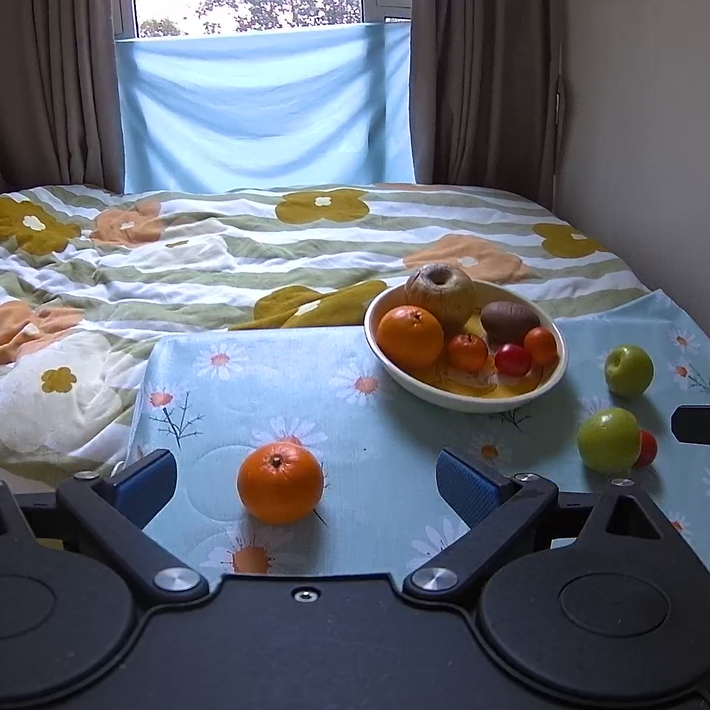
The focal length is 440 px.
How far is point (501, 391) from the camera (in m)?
0.361
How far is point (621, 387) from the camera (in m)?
0.336
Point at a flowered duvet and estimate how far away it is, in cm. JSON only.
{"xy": [196, 253], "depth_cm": 101.8}
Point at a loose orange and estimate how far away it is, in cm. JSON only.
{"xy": [279, 482], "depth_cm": 26.7}
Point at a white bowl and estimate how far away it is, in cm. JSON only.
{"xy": [441, 396], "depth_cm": 32.6}
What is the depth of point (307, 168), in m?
1.564
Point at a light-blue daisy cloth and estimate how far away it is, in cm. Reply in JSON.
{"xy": [255, 382], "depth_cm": 40.0}
